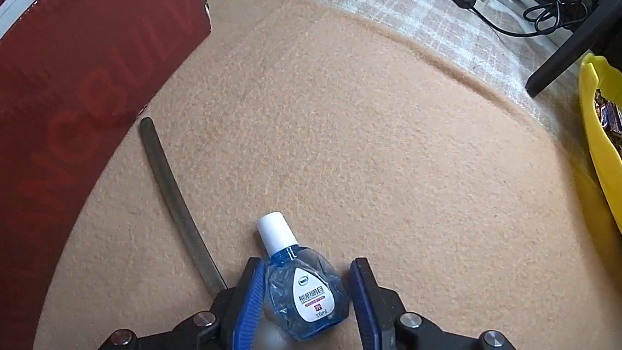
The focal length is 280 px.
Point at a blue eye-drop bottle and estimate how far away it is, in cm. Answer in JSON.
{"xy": [306, 296], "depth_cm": 10.8}
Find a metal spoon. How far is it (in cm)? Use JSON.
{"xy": [172, 186], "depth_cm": 13.7}
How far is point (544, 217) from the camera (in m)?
0.138
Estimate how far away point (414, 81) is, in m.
0.163
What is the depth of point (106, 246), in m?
0.125
